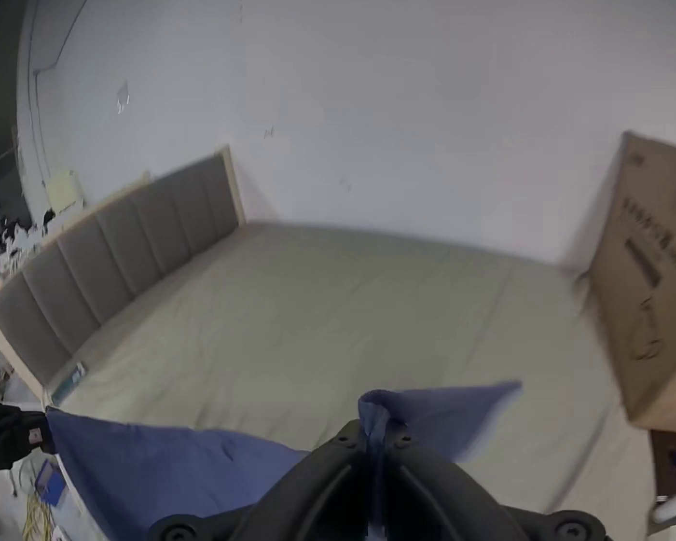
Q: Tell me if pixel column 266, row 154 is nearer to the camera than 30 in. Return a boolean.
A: False
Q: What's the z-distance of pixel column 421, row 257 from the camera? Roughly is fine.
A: 82 cm
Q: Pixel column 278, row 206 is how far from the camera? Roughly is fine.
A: 123 cm
